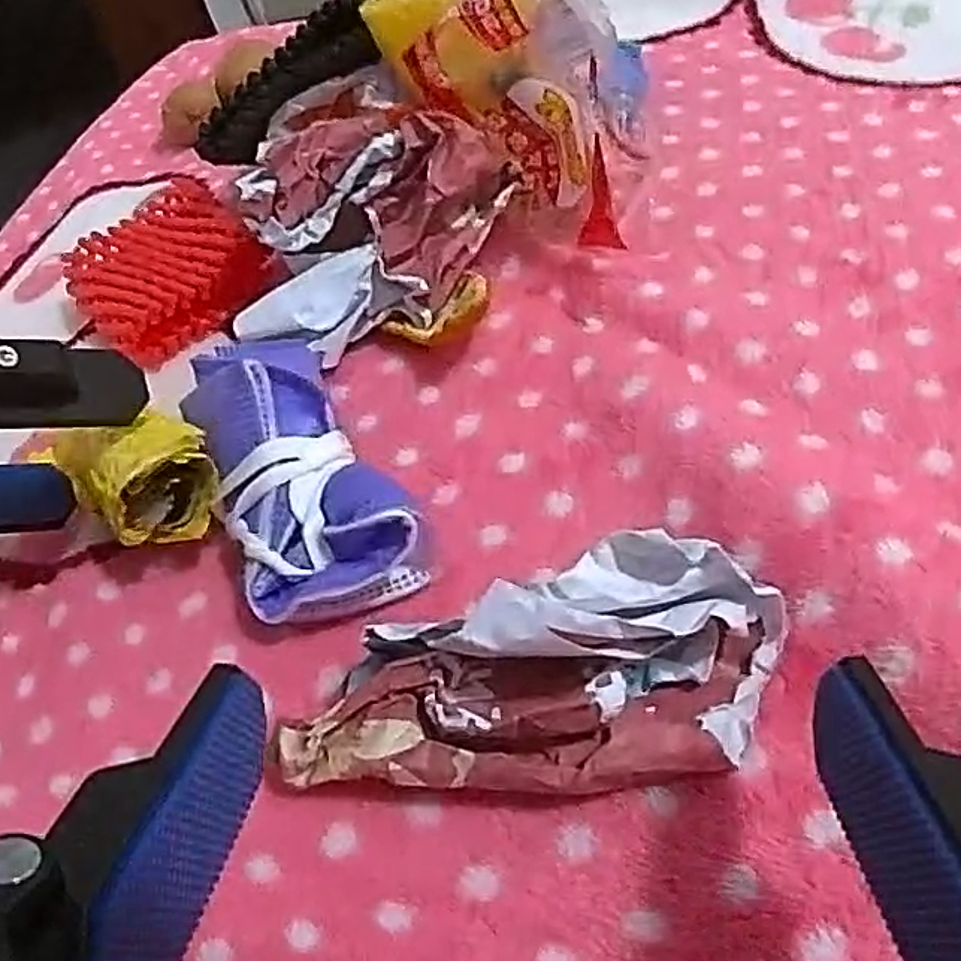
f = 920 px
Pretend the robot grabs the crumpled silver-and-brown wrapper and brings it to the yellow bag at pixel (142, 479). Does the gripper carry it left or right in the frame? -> left
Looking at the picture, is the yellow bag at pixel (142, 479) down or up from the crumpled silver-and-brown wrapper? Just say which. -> up
